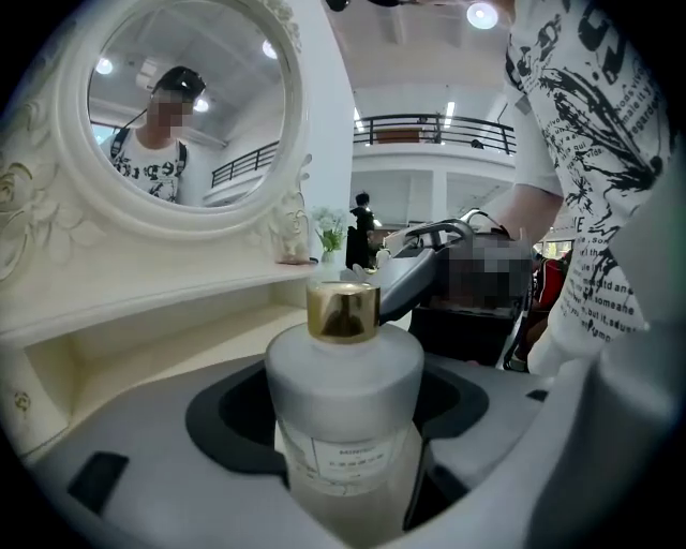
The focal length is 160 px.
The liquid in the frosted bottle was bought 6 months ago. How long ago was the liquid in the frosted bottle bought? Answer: 6 months ago
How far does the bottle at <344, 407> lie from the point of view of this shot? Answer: Roughly 6.1 cm from the viewpoint.
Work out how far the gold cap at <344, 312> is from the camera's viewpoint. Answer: It's roughly 7.8 cm from the lens.
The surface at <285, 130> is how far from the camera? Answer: Roughly 34.0 cm from the viewpoint.
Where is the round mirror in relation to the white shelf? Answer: The round mirror is above the white shelf.
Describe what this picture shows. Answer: A wide-angle view from a gripper shows a frosted bottle with a shiny lid in front of an ornate white dresser with a mirror, with a person in a black and white printed shirt standing at the right.
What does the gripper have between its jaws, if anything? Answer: It has a frosted container with a label between its jaws.
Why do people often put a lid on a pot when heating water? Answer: A lid keeps heat in, so the water boils sooner.
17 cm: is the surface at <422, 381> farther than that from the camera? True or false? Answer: false
